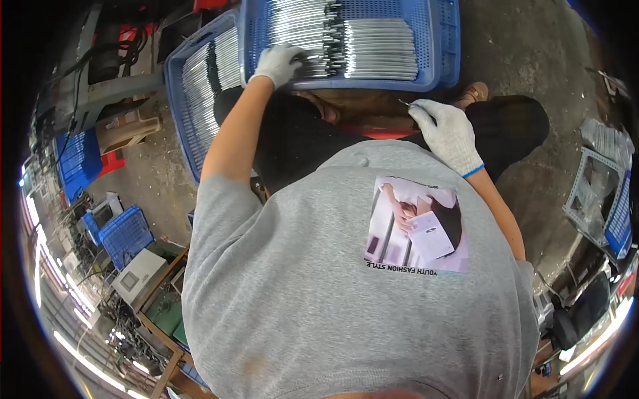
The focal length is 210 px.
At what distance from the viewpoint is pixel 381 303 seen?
142 millimetres

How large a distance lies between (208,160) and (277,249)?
19.7 centimetres

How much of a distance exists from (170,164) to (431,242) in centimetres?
149.9

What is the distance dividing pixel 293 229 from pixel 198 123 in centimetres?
81.1

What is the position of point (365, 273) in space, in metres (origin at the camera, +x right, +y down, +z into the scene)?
(0.026, 0.062, 0.161)

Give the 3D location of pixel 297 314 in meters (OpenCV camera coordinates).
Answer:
(-0.029, 0.090, 0.140)

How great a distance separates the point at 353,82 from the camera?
0.35 m

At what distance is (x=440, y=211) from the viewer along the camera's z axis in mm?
174

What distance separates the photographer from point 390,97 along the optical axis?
68.2 centimetres

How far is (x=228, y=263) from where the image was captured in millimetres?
159

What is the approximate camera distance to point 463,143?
0.23 meters

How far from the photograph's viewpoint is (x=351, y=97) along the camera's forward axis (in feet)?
2.29

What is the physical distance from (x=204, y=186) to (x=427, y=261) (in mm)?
279

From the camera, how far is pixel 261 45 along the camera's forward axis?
39.2cm

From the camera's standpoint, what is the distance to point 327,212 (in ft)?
0.63

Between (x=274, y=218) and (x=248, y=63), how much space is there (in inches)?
15.78

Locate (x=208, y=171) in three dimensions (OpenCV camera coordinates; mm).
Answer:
(-182, -41, 255)

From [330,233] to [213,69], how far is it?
80.3 centimetres
